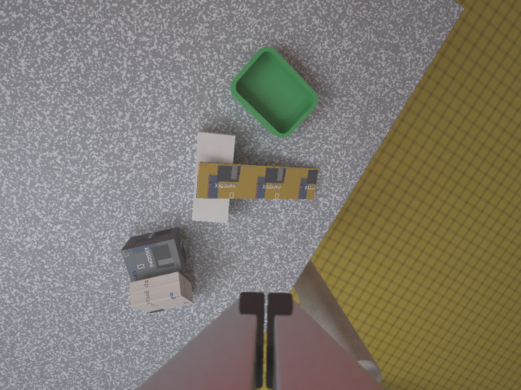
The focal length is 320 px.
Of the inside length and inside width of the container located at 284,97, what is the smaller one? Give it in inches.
2.8
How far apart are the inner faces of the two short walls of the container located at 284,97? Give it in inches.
3.9
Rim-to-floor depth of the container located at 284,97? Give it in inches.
1.2
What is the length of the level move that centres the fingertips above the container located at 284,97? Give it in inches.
4.8
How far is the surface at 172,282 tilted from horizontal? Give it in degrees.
41
